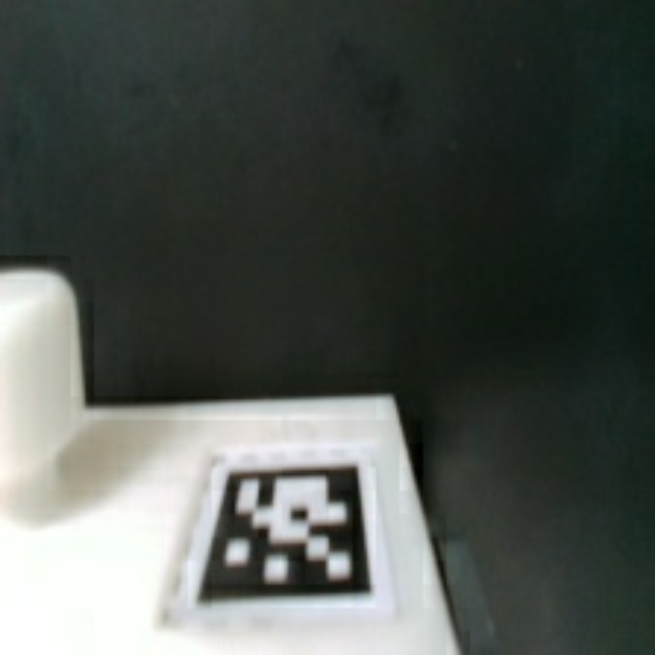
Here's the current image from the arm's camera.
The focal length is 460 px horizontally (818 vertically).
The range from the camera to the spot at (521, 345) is 89 millimetres.
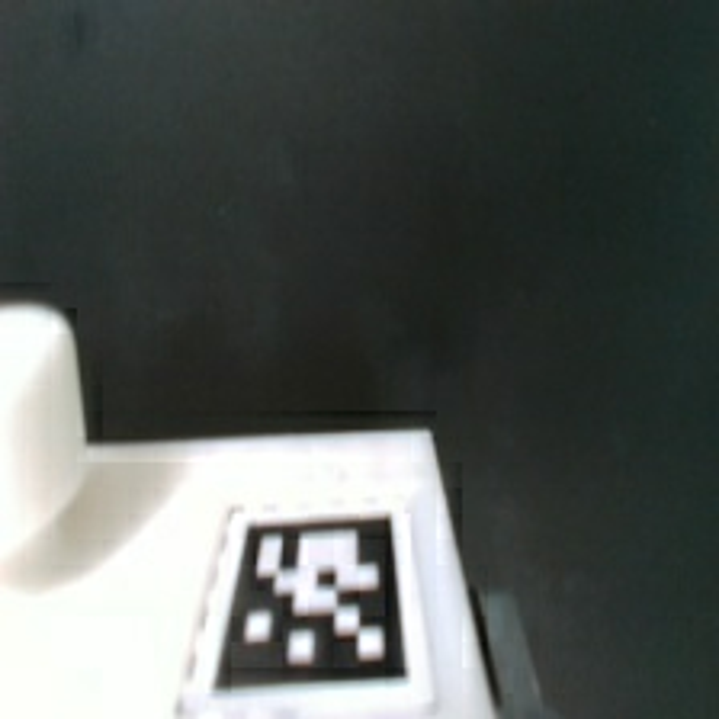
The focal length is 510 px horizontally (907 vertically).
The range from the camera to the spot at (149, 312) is 108 millimetres.
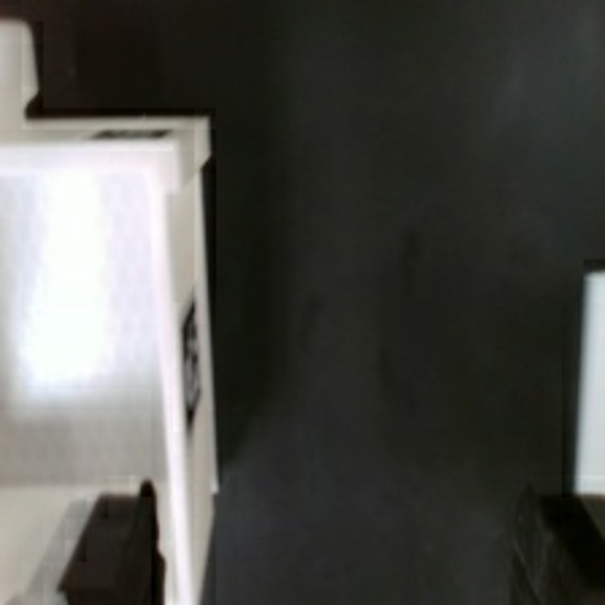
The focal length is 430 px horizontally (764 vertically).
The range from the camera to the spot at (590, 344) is 169 millimetres.
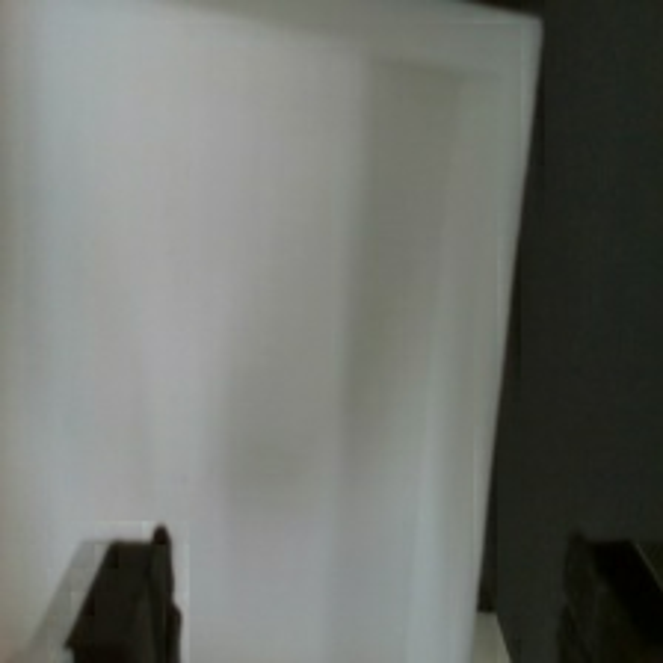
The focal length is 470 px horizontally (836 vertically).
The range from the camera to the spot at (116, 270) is 190 millimetres.
